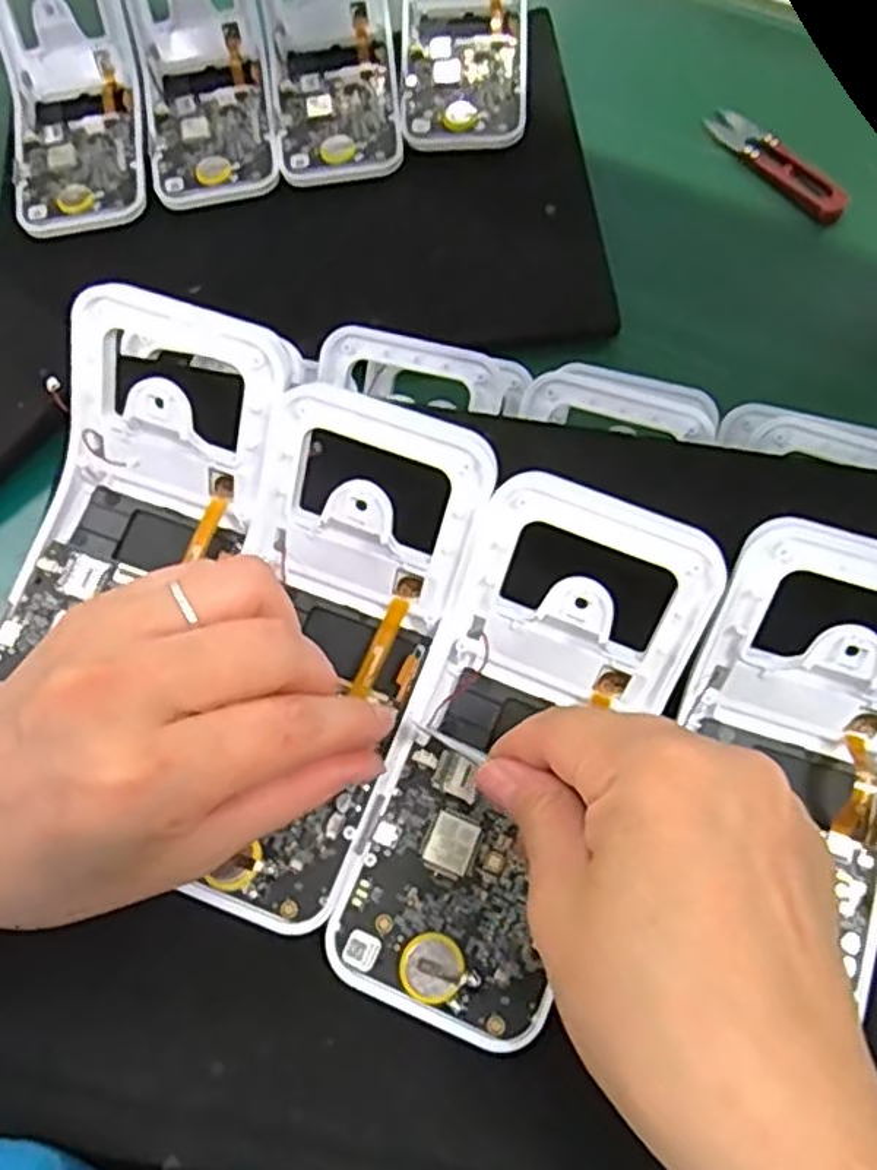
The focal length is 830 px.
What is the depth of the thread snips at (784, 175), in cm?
49.3
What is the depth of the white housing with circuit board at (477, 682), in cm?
27.3
